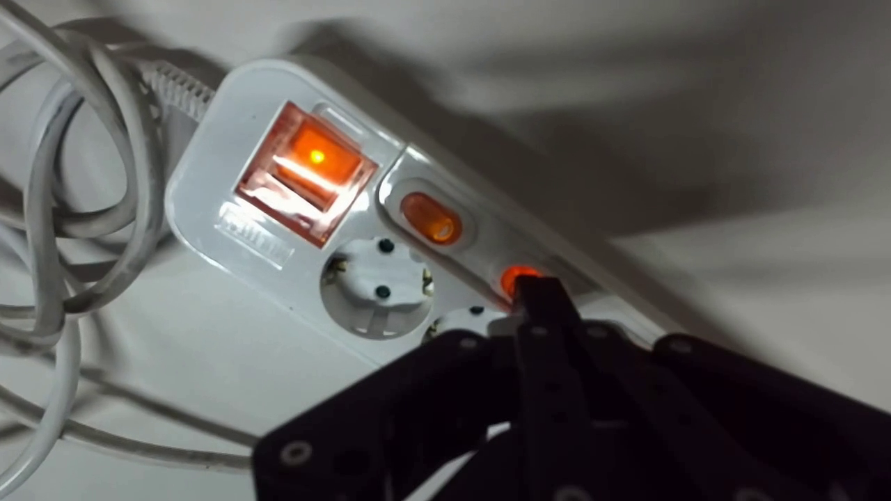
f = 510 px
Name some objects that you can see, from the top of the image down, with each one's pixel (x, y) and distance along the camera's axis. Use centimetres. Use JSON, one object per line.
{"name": "white power cable", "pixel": [90, 72], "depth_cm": 16.5}
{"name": "white power strip", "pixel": [296, 181], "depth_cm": 16.2}

